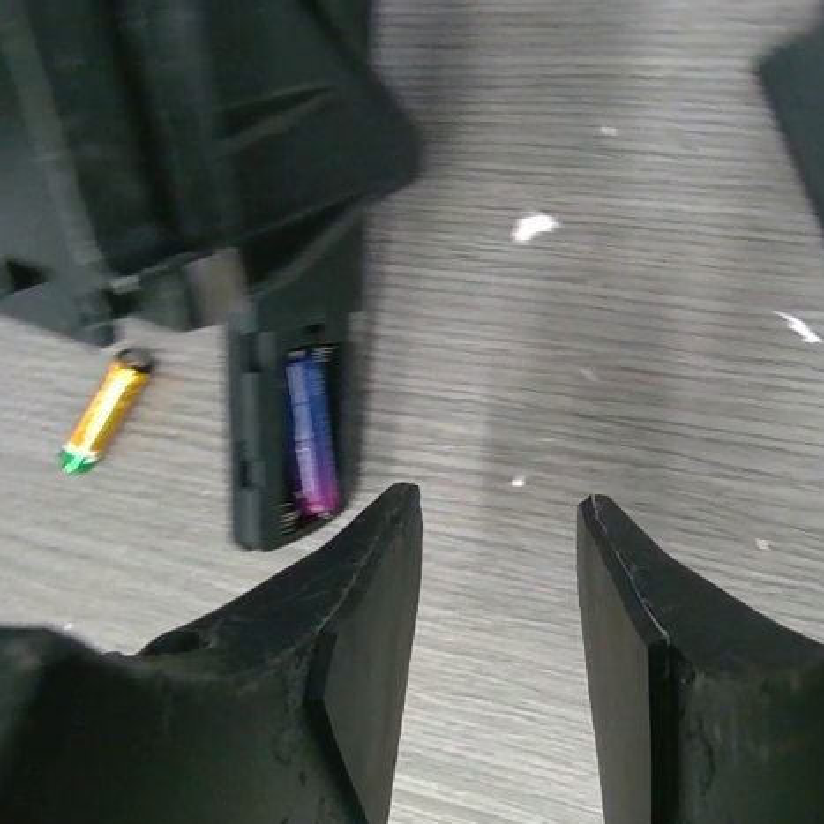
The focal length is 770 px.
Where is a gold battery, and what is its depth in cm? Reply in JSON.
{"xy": [131, 369], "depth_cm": 21.7}
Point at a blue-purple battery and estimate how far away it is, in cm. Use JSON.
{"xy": [313, 449], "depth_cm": 18.1}
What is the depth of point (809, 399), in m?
0.170
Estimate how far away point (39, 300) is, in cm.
10.6
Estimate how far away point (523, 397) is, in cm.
19.0
